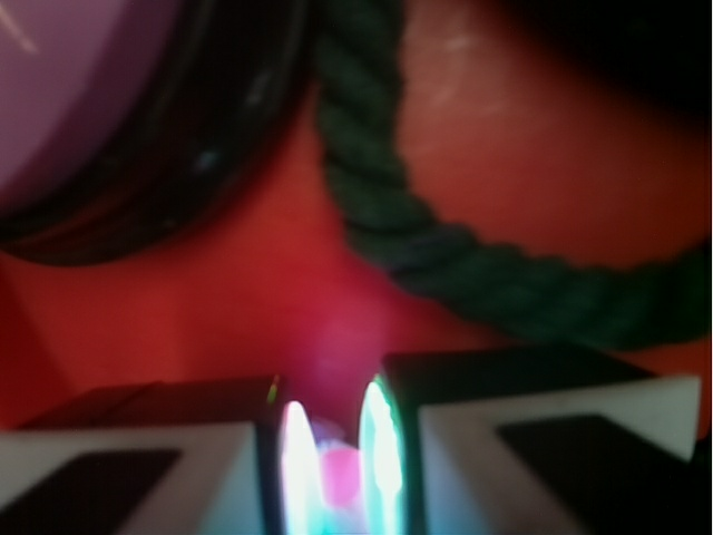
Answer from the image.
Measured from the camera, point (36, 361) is 7.5 centimetres away.
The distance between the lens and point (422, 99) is 5.9 centimetres.
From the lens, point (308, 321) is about 7.0 centimetres away.
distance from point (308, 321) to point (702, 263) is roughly 7.1 centimetres
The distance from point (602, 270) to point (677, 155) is 2.3 centimetres.
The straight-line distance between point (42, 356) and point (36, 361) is 0.2 centimetres.
